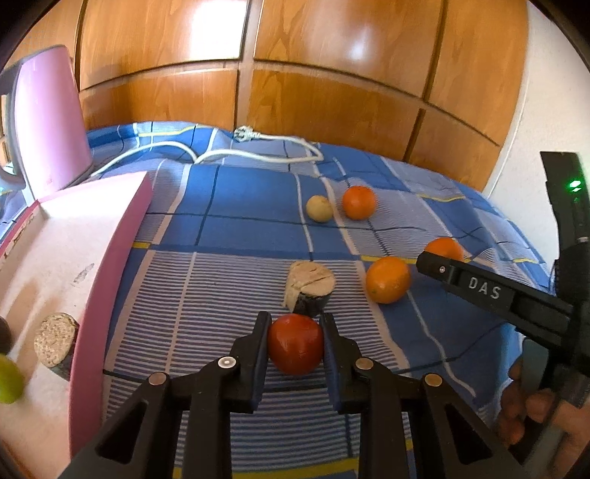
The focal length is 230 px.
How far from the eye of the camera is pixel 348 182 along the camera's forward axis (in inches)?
12.28

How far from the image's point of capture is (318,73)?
1.171 feet

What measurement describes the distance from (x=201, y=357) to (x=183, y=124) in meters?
0.419

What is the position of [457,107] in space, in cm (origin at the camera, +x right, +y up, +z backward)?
(40.3, 34.1, -39.8)

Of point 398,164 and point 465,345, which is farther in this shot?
point 398,164

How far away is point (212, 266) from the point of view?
0.163 meters

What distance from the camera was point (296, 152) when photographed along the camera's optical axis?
0.356 m

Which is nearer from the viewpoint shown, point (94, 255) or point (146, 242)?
point (94, 255)

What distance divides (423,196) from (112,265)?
0.421m

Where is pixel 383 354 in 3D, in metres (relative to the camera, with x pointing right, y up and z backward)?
(0.056, -0.072, -0.125)

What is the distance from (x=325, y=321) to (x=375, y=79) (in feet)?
1.564

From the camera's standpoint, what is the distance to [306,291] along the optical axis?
13.0 cm

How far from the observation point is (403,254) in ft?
0.705

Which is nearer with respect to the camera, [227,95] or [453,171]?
[227,95]

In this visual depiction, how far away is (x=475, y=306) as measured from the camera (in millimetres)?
170

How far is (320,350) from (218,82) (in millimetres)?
449

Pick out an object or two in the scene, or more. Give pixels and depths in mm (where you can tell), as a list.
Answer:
- green fruit (6,377)
- pink lid (48,120)
- cork-like stub (55,343)
- red tomato (295,343): 94 mm
- small yellow fruit (319,209): 226 mm
- blue checked bedspread (236,207): 228 mm

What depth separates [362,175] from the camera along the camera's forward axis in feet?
1.137
